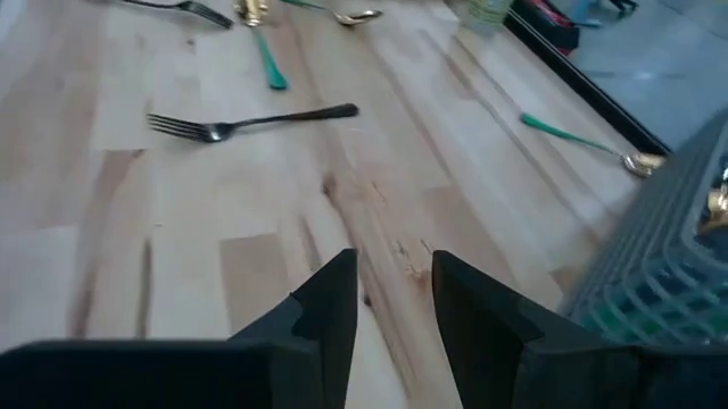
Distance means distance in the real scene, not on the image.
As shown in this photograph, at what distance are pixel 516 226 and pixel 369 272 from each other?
160 millimetres

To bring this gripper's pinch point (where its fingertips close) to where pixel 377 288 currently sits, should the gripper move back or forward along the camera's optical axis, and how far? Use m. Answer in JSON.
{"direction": "forward", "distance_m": 0.167}

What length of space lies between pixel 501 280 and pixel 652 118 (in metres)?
2.583

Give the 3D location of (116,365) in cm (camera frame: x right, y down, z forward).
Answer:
(-2.3, 1.5, 3.4)

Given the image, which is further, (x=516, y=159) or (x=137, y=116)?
(x=516, y=159)

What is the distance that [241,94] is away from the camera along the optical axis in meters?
0.385

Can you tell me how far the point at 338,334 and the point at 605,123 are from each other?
0.597 m

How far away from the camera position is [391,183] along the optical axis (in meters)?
0.351

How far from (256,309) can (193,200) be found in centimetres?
10.5

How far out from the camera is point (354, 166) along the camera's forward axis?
0.354 metres

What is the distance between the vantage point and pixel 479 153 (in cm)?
41.1

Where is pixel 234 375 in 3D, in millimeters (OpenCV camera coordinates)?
(-12, 16, 34)

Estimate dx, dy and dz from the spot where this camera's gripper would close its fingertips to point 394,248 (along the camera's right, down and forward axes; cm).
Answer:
(1.6, 1.9, 19.4)

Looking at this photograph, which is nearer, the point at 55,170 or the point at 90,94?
the point at 55,170

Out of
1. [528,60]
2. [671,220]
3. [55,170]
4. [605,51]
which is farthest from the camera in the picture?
[605,51]

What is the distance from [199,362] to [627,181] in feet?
1.751

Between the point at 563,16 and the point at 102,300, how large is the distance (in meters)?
2.220

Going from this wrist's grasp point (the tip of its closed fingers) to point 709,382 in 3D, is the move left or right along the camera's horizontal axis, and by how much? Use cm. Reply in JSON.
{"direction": "right", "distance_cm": 2.2}

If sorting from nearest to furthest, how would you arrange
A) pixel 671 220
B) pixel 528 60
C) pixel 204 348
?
pixel 204 348 → pixel 671 220 → pixel 528 60

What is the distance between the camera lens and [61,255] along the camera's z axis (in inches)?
9.42

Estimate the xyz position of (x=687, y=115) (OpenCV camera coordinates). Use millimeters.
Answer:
(2089, -558, 2352)

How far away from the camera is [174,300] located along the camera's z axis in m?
0.237

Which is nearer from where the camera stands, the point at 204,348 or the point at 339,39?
the point at 204,348

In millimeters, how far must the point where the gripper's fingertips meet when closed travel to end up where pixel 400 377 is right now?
161

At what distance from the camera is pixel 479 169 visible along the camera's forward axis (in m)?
0.393

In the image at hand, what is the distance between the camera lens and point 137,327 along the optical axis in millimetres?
222

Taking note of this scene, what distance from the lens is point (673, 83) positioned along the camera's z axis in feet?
8.698
